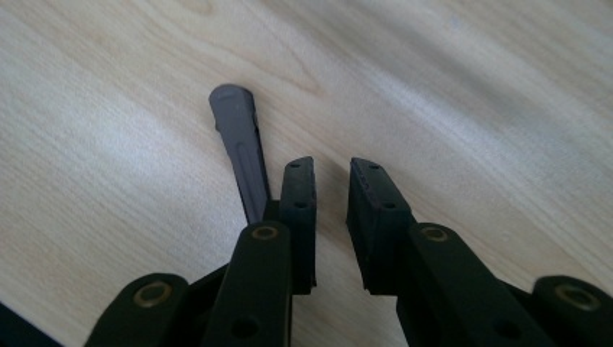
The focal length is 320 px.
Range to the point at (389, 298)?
Around 4.6 in
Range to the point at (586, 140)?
Around 4.4 in
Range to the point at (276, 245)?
Around 2.6 in
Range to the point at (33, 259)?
Around 4.6 in
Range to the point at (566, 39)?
Around 4.4 in
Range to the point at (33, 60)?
Around 4.5 in
